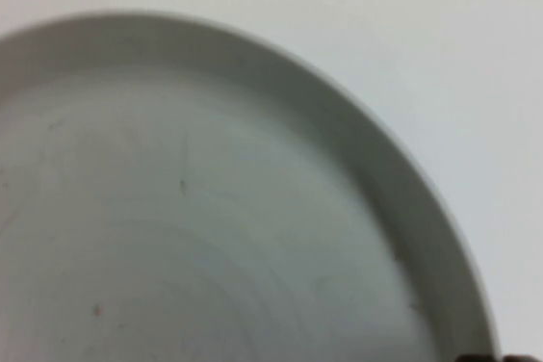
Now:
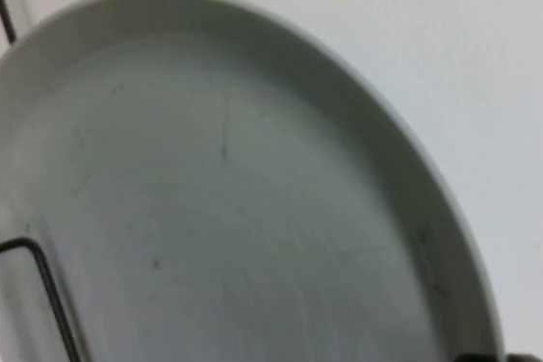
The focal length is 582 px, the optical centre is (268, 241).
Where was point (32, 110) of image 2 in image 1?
out of view
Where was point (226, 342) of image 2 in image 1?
out of view
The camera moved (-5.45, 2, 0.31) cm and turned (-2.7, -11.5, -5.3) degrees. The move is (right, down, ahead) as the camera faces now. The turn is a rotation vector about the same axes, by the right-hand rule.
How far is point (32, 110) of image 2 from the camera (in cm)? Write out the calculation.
In image 1: out of view, so can't triangulate
Estimated depth: about 17.1 cm
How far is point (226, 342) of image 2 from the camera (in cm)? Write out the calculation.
In image 1: out of view, so can't triangulate
Estimated depth: about 17.1 cm
